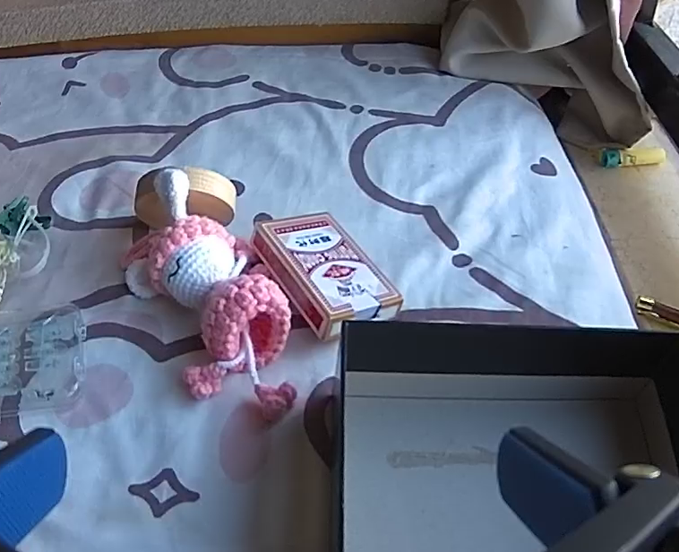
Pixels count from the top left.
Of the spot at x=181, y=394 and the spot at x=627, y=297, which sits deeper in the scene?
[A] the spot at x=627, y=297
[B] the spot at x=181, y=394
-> [A]
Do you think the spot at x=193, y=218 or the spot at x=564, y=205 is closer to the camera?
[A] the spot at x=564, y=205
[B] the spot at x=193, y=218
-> [B]
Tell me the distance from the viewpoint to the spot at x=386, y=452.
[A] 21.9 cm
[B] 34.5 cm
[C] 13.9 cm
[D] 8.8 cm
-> [B]
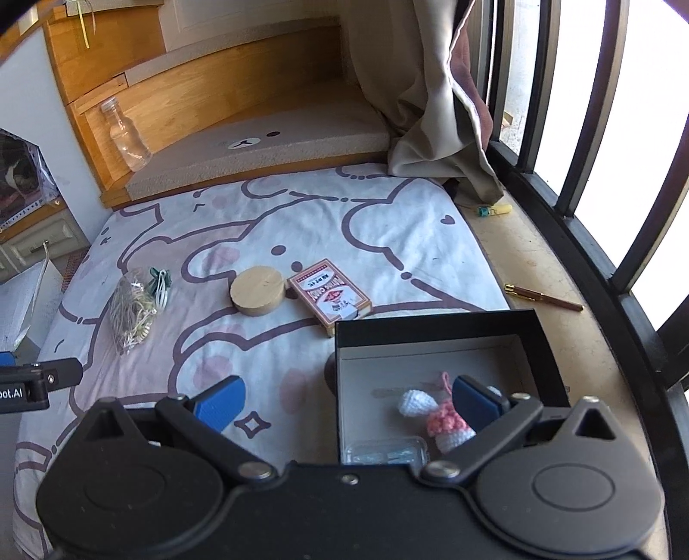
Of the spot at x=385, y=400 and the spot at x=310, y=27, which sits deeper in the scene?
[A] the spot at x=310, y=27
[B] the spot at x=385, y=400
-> [A]
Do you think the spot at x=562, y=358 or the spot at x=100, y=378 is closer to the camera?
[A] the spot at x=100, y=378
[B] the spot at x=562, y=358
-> [A]
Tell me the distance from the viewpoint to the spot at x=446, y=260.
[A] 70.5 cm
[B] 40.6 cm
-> [B]
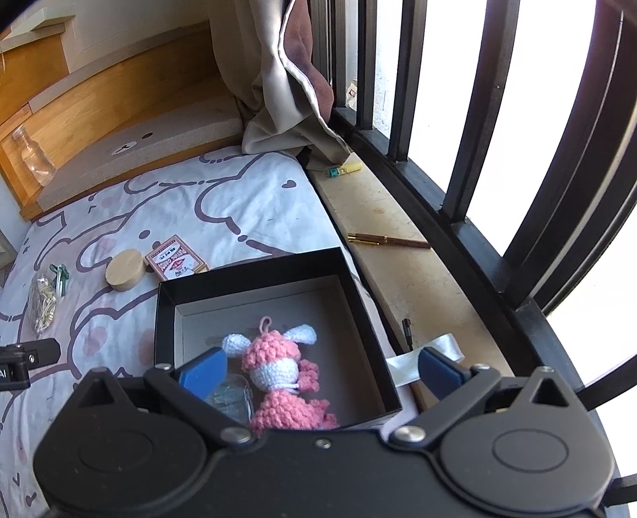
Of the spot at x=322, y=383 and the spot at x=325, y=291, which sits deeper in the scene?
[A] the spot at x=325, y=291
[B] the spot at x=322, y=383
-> [A]
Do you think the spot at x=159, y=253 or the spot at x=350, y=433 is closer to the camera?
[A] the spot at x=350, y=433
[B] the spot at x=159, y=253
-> [A]
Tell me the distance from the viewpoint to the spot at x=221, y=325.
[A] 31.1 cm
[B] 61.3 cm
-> [A]
